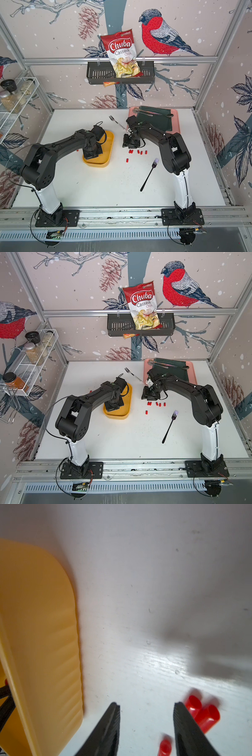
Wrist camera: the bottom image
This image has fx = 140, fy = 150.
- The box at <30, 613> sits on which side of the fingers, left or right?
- Left, I think.
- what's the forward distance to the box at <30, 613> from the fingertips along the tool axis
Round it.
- Something like 1 inch.
